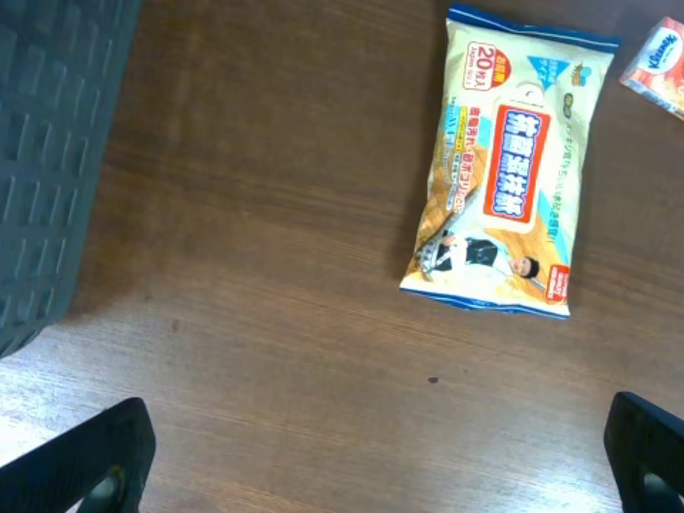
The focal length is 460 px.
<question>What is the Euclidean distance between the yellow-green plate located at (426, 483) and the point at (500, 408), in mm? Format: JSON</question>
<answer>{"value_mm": null}</answer>
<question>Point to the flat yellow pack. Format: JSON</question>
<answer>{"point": [502, 185]}</answer>
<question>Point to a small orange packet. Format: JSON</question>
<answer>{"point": [681, 70]}</answer>
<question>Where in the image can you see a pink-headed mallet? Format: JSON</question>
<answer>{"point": null}</answer>
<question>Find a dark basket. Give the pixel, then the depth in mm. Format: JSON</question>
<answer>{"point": [13, 170], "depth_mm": 276}</answer>
